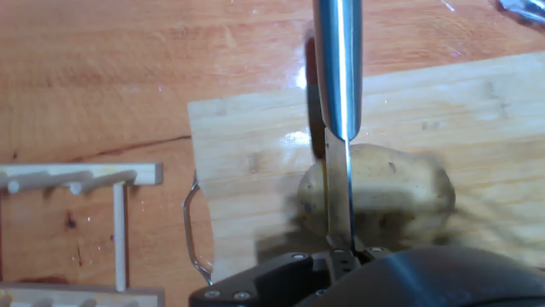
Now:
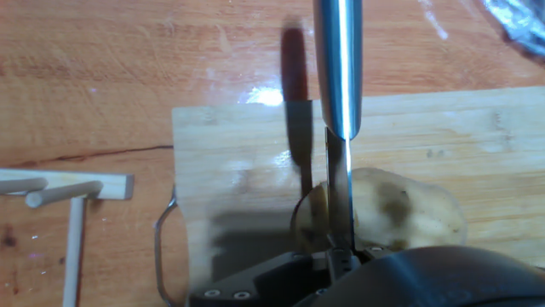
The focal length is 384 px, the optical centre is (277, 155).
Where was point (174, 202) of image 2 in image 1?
[196, 185]
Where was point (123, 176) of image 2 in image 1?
[153, 165]
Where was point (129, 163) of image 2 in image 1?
[158, 153]
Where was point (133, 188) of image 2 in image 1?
[163, 174]
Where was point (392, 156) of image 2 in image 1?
[388, 131]
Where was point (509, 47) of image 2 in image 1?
[504, 16]
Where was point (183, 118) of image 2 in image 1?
[197, 111]
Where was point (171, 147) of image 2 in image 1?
[190, 137]
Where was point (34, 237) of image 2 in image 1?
[89, 220]
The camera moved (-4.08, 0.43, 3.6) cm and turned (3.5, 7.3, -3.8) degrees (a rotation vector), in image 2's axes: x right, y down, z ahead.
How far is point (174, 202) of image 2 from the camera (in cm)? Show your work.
Same point in image 1: (196, 185)
Lens distortion: small
With the camera's turn undone = (196, 185) rotated by (-3.5, -7.3, 3.8) degrees = (140, 203)
Shift in x = 140 − 174 = -34 px
Pixels from centre = 140 − 277 = -137 px
Depth = (focal length × move right − pixels from centre × move ahead) / shift = (384 × (-4.08) − (-137) × 3.6) / (-34) = (-1566.72 − (-493.2)) / (-34) = -1073.52 / (-34) = 31.6 cm
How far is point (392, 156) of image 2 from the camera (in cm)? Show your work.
Same point in image 1: (388, 131)
Lens distortion: small
With the camera's turn undone = (388, 131) rotated by (-3.5, -7.3, 3.8) degrees = (337, 160)
Shift in x = 337 − 392 = -55 px
Pixels from centre = 337 − 277 = 60 px
Depth = (focal length × move right − pixels from centre × move ahead) / shift = (384 × (-4.08) − 60 × 3.6) / (-55) = (-1566.72 − 216) / (-55) = -1782.72 / (-55) = 32.4 cm
